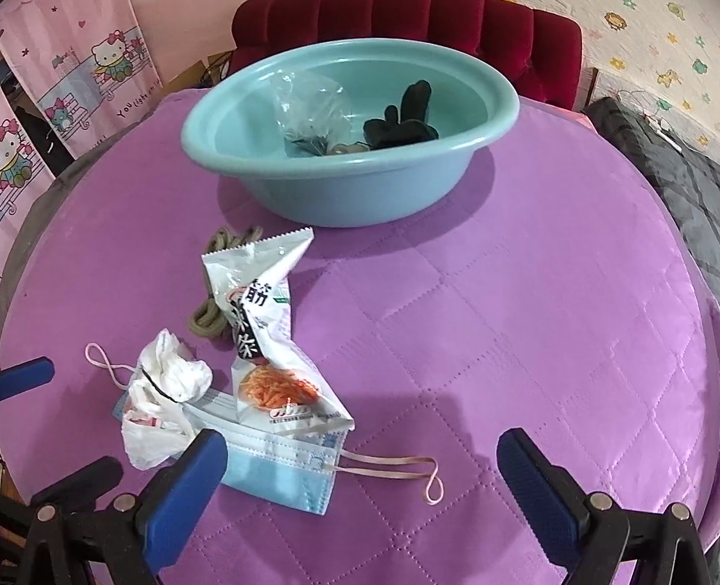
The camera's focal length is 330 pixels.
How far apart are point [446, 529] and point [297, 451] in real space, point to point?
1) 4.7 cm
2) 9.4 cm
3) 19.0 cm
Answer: 2)
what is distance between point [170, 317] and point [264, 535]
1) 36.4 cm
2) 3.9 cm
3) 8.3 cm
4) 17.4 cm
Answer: 4)
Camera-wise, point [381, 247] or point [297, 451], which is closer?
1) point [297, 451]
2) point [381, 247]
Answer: 1)
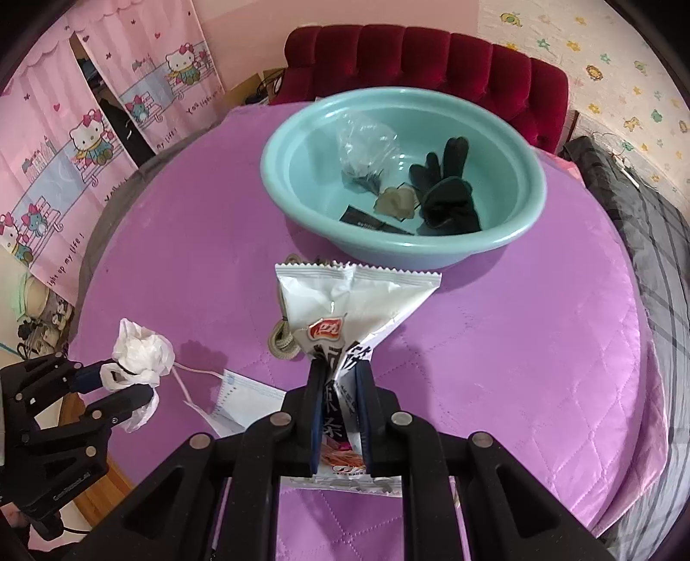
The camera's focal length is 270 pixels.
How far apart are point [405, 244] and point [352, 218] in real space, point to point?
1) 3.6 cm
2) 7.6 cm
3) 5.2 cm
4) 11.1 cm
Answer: 4)
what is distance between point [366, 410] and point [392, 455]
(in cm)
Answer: 1.9 cm
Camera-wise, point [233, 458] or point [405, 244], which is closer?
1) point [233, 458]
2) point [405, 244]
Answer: 1)
